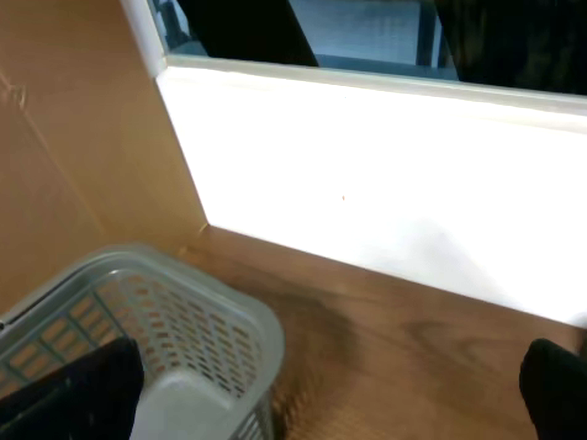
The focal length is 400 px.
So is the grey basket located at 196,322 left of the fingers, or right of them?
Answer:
Left.
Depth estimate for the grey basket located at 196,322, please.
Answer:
49.6cm.
